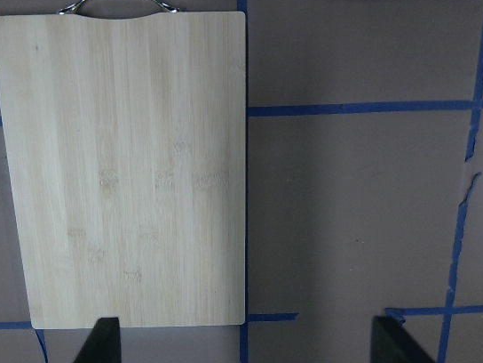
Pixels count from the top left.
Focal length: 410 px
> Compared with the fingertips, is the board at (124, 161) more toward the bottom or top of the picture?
Top
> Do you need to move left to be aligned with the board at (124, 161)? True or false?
True
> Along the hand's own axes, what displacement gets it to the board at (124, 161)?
Left 4.0 in, up 1.9 in, forward 10.4 in
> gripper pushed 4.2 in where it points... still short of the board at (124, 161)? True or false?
True
